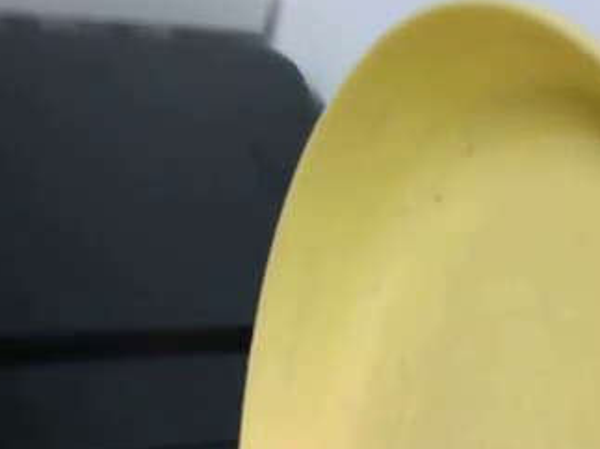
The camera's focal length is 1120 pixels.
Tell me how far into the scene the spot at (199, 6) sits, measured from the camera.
67.6 cm.
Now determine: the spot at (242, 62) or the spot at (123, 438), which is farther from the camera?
The spot at (242, 62).
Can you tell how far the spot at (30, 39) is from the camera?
55.2 cm.
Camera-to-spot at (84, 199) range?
48.1 cm.
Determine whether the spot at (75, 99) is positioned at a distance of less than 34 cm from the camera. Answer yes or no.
No.
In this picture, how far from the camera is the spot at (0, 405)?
40.4 cm.
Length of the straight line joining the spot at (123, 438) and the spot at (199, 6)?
33.9 cm.
